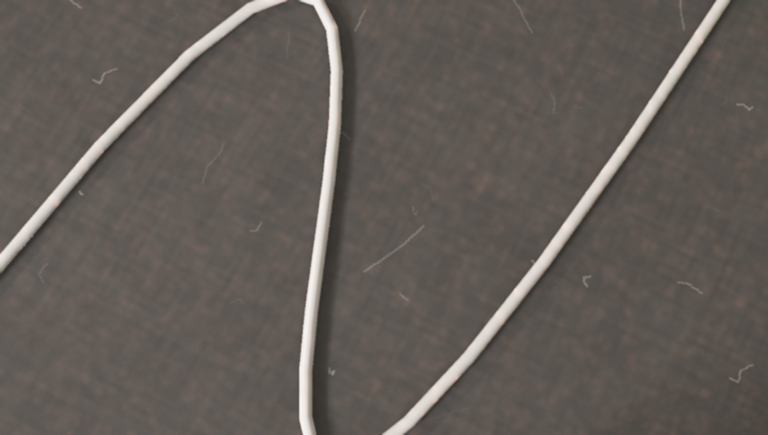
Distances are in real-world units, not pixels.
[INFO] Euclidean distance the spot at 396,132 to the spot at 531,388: 11 cm.
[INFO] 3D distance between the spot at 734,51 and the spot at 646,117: 5 cm.
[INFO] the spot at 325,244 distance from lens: 45 cm.
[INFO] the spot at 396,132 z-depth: 47 cm.
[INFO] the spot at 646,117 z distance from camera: 47 cm.
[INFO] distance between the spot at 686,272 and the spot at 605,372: 5 cm.
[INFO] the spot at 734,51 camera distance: 48 cm.
